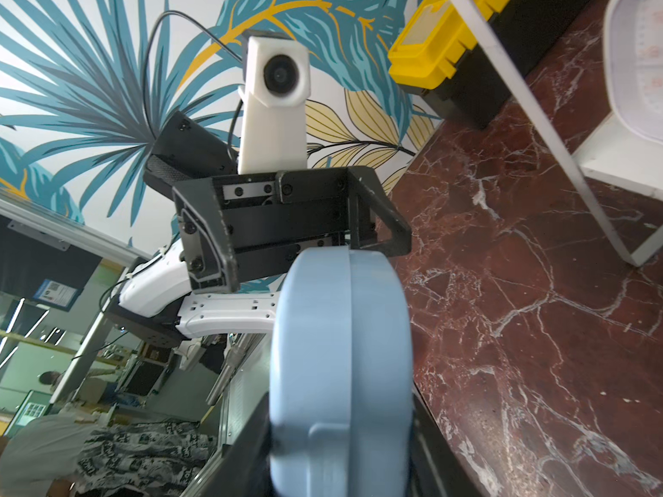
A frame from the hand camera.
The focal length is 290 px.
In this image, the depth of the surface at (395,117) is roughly 66.8 cm.
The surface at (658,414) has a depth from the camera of 22.9 cm.
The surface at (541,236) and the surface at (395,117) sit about 42.9 cm from each other.
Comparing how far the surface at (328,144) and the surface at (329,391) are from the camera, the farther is the surface at (328,144).
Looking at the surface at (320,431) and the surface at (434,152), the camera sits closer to the surface at (320,431).
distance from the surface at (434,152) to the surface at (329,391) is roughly 60.9 cm
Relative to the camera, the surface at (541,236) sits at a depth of 35.7 cm.
